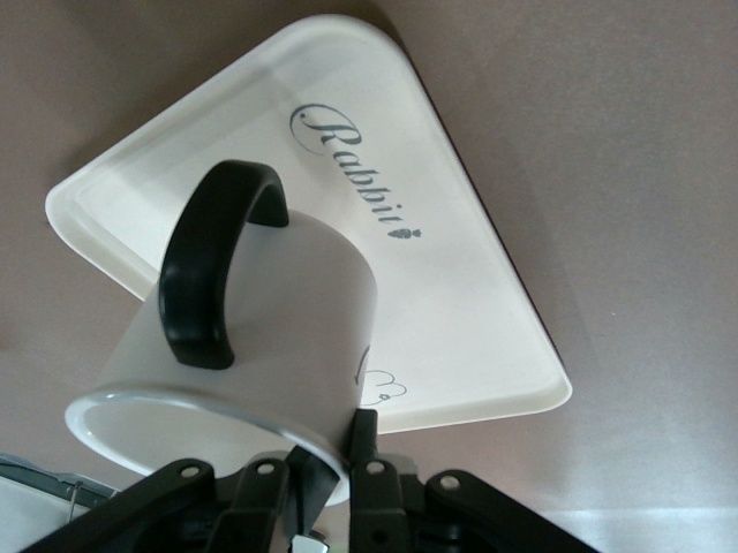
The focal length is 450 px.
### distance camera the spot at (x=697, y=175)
The range from the camera to the spot at (x=697, y=175) is 7.7 in.

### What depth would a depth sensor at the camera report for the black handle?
The picture puts the black handle at a depth of 4.5 in.

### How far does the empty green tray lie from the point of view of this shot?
I'd need a view that shows the empty green tray, and this one doesn't.

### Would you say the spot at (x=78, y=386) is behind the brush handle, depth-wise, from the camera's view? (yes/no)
I don't see the brush handle anywhere in the frame.

